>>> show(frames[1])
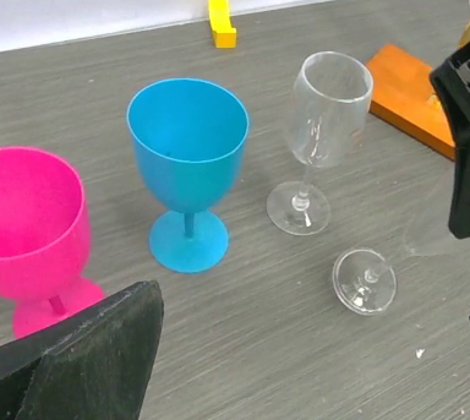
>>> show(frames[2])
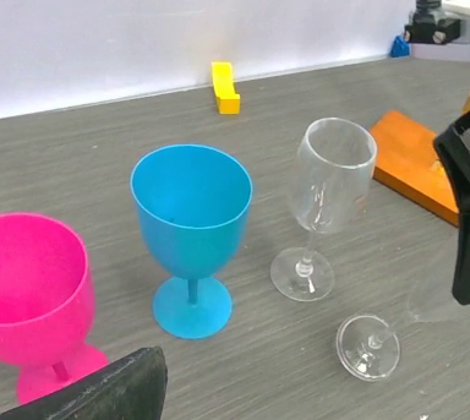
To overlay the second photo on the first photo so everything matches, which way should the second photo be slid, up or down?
Up.
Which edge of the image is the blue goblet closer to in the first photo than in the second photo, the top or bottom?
Top.
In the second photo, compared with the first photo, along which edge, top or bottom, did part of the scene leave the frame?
Bottom.
